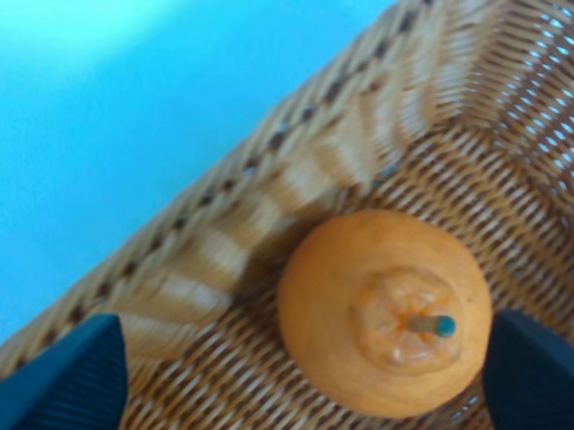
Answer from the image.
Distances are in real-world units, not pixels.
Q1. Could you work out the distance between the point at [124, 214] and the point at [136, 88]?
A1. 2.4 inches

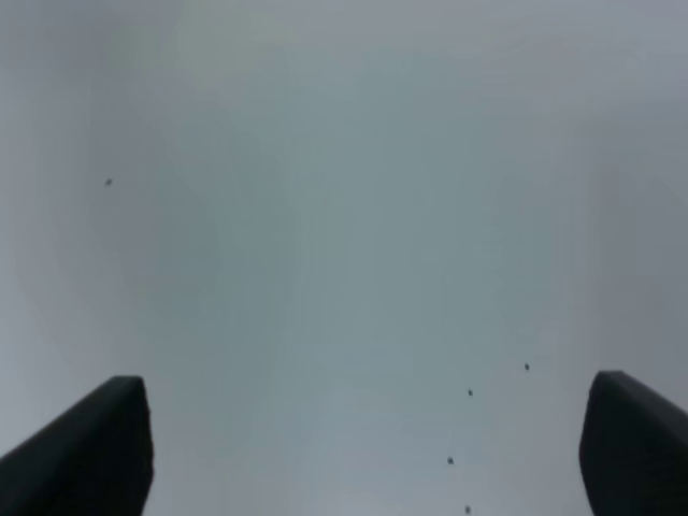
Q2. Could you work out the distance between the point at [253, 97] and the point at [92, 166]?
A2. 3.5 inches

